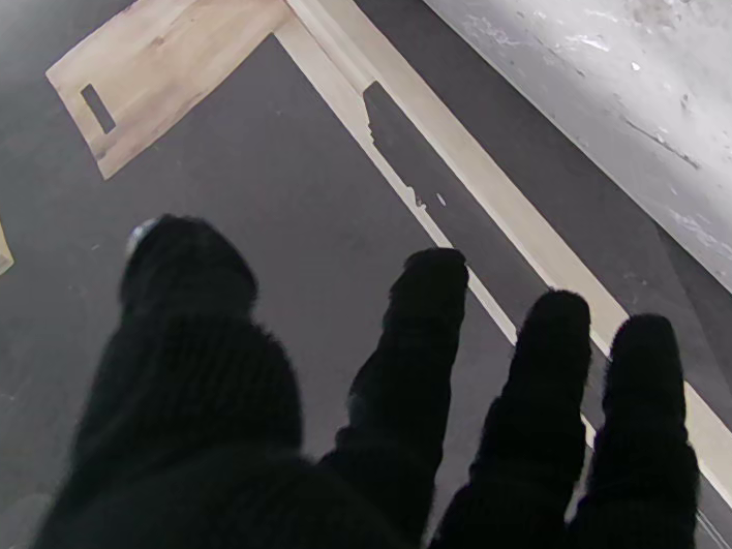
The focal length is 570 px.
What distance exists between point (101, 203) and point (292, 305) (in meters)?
0.245

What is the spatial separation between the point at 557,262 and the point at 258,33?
1.463 ft

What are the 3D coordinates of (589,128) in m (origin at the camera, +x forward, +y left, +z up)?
(0.442, -0.185, 0.120)

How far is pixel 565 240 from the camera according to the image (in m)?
0.500

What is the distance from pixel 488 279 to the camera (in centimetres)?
52.8

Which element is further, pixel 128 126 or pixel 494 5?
pixel 128 126

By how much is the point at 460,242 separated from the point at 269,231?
20.5cm

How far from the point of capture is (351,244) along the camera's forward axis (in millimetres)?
590

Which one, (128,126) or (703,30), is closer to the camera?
(703,30)

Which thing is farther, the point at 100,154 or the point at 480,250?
the point at 100,154

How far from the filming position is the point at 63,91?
705 millimetres

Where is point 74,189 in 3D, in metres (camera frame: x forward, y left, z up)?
(0.658, 0.315, 0.094)

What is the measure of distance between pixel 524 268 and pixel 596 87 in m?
0.188

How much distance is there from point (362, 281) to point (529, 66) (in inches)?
10.17

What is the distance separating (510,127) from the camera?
1.769 ft

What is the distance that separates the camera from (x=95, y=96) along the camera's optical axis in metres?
0.695

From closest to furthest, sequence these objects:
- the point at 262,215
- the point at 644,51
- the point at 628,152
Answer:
the point at 644,51 → the point at 628,152 → the point at 262,215

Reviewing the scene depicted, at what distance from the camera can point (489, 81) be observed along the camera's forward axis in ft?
1.818

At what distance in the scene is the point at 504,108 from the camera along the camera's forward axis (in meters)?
0.544

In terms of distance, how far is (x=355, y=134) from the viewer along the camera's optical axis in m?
0.610

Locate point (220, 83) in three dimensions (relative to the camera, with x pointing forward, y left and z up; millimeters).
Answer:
(672, 166, 223)

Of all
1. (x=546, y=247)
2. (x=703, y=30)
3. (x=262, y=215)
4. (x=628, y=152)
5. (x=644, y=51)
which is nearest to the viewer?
(x=703, y=30)

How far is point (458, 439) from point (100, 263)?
1.338ft
